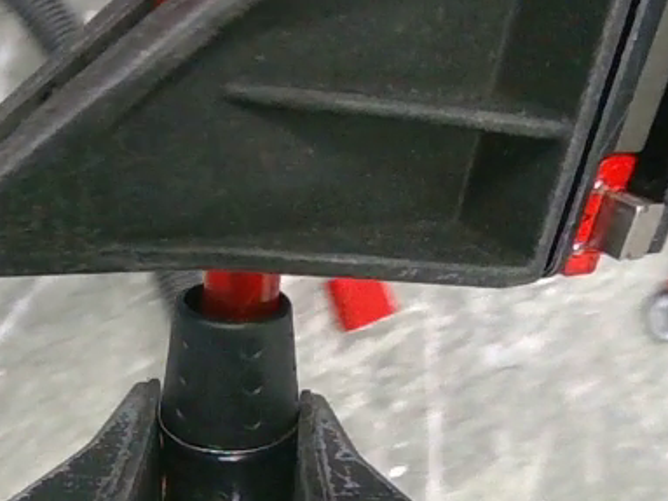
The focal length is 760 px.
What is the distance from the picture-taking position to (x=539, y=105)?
0.363 feet

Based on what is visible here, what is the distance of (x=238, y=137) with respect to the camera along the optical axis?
9.8 centimetres

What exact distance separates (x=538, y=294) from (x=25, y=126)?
0.461m

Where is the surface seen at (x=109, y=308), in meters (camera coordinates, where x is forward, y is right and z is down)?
(0.377, -0.116, 0.030)

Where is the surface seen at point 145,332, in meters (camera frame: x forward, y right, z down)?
(0.383, -0.098, 0.043)

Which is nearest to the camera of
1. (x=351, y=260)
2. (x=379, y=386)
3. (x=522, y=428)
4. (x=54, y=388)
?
(x=351, y=260)

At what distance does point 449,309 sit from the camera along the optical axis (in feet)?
1.567

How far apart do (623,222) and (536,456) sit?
1.316 ft

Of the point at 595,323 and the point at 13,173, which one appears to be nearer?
the point at 13,173

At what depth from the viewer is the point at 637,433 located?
1.737 feet

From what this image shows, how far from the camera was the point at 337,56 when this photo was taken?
0.101 metres

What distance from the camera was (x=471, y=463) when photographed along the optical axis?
1.510 feet

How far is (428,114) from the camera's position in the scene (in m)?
0.104

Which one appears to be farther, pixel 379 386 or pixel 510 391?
pixel 510 391

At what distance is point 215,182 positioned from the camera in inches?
3.91

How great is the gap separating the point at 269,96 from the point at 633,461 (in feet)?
1.653

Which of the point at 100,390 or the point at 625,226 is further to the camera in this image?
the point at 100,390

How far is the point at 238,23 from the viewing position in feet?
0.303

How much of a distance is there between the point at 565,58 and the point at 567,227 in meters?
0.024

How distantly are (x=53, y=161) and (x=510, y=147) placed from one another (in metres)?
0.065

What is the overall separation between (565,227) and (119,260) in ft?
0.214

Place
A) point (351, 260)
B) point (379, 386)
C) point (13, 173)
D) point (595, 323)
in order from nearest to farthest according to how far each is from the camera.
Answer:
1. point (13, 173)
2. point (351, 260)
3. point (379, 386)
4. point (595, 323)

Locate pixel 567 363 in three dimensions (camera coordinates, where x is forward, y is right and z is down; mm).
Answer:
(514, 155, 77)
